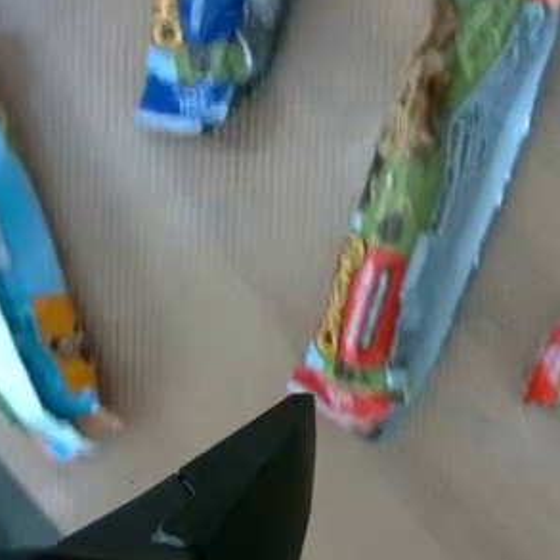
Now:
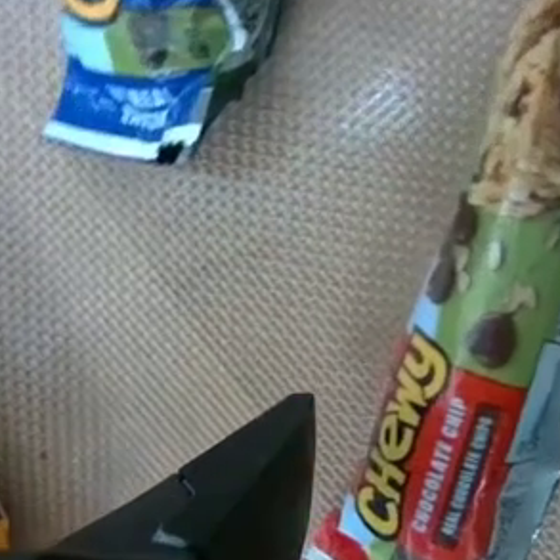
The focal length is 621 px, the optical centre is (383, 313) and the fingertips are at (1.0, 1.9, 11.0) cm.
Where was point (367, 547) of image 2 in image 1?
[321, 369]
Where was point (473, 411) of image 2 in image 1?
[379, 271]
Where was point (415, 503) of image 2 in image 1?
[346, 330]
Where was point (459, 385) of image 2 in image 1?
[372, 257]
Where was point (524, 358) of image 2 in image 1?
[407, 238]
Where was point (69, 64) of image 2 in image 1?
[149, 75]
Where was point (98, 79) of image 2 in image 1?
[166, 84]
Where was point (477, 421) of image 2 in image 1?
[381, 276]
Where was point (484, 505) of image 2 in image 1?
[385, 327]
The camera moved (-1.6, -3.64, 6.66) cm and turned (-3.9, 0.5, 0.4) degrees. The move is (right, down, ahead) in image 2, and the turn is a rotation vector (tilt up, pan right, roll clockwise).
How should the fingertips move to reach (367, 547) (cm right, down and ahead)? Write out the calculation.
In image 1: (321, 369)
Lens distortion: small
Without the rotation = (321, 369) rotated by (3.9, -0.5, -0.4) degrees = (316, 327)
Parallax in y = 327 - 547 = -220 px
Pixels from centre = 327 - 313 = 14 px
Depth = (focal length × move down - pixels from centre × move ahead) / parallax = (621 × (-3.64) - 14 × 6.66) / (-220) = (-2260.44 - 93.24) / (-220) = -2353.68 / (-220) = 10.7 cm
Right of the camera = (x - centre x) × depth / focal length = (367 - 383) × 10.7 / 621 = -0.3 cm
Down from the camera = (y - centre y) × depth / focal length = (547 - 313) × 10.7 / 621 = 4.0 cm
Offset = (right, down, depth) - fingertips = (-0.3, 4.0, 10.7) - (1.0, 1.9, 11.0) = (-1.3, 2.1, -0.3) cm
Between the fingers? no
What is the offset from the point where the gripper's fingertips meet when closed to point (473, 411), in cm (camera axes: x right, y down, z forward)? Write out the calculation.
In image 1: (379, 271)
Lens distortion: small
Without the rotation = (379, 271) rotated by (3.9, -0.5, -0.4) degrees = (373, 228)
Parallax in y = 228 - 411 = -183 px
Pixels from centre = 228 - 313 = -85 px
Depth = (focal length × move down - pixels from centre × move ahead) / parallax = (621 × (-3.64) - (-85) × 6.66) / (-183) = (-2260.44 - (-566.1)) / (-183) = -1694.34 / (-183) = 9.3 cm
Right of the camera = (x - centre x) × depth / focal length = (473 - 383) × 9.3 / 621 = 1.3 cm
Down from the camera = (y - centre y) × depth / focal length = (411 - 313) × 9.3 / 621 = 1.5 cm
Offset = (right, down, depth) - fingertips = (1.3, 1.5, 9.3) - (1.0, 1.9, 11.0) = (0.3, -0.4, -1.7) cm
Between the fingers? yes
